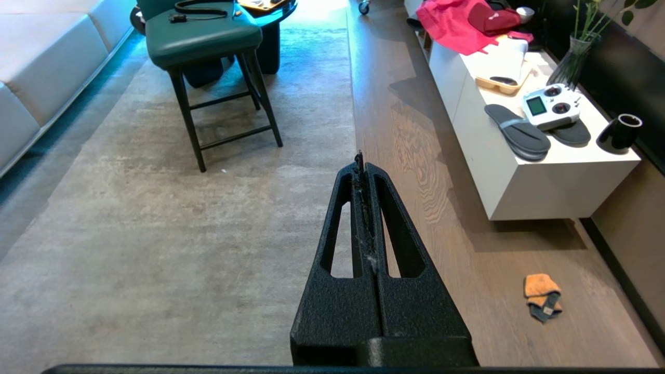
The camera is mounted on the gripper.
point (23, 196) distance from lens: 156.6 cm
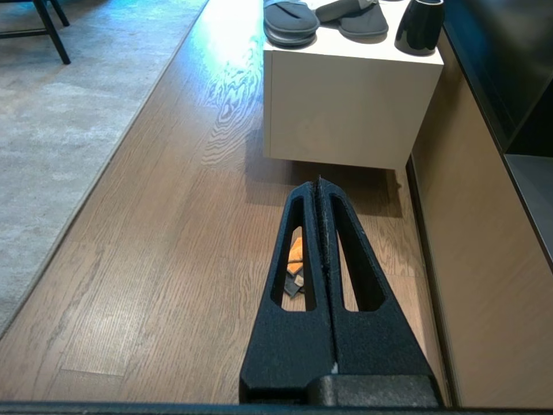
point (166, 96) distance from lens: 136.0 cm
